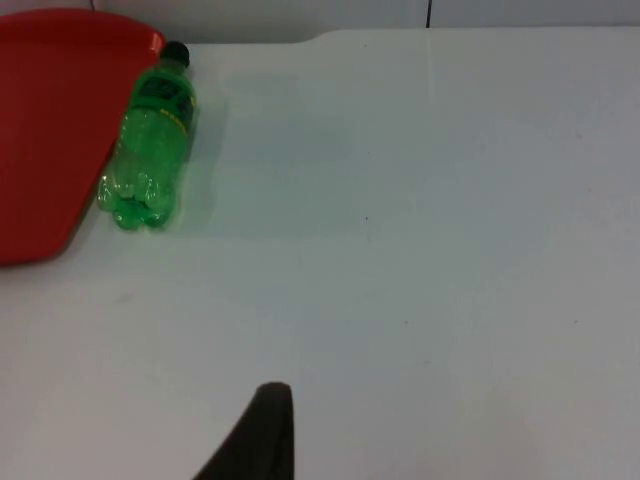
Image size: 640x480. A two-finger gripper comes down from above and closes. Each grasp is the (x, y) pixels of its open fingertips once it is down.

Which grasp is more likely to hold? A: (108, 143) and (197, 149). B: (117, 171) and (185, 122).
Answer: A

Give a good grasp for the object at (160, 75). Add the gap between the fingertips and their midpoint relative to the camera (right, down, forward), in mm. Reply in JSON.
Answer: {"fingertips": [[115, 142], [193, 145]], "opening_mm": 73, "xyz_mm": [-151, -104, 562]}

